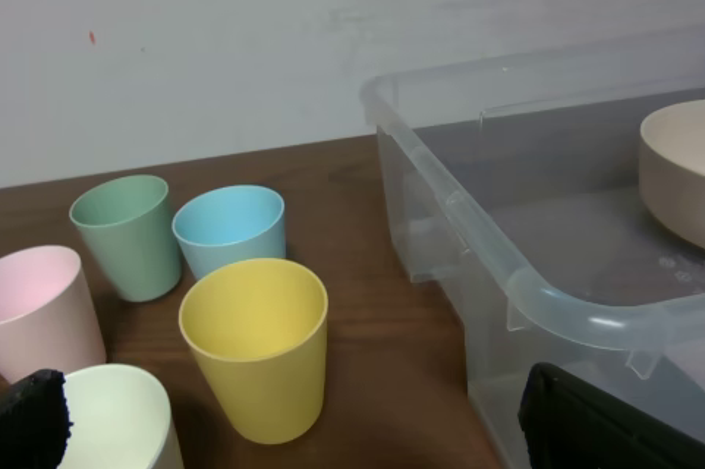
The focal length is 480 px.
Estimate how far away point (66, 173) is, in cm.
61.6
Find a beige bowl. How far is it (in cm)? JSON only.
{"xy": [696, 132], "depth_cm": 37.2}
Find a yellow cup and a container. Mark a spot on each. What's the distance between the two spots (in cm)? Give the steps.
Yellow cup: at (254, 309), depth ≈ 28.5 cm
Container: at (526, 115), depth ≈ 37.6 cm
Offset in the image plane ≈ 25.1 cm
Depth offset = 37.6 - 28.5 = 9.1 cm
Total distance = sqrt(offset in the image plane^2 + depth offset^2) = sqrt(25.1^2 + 9.1^2) = 26.7 cm
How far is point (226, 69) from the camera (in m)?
0.55
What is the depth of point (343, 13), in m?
0.52
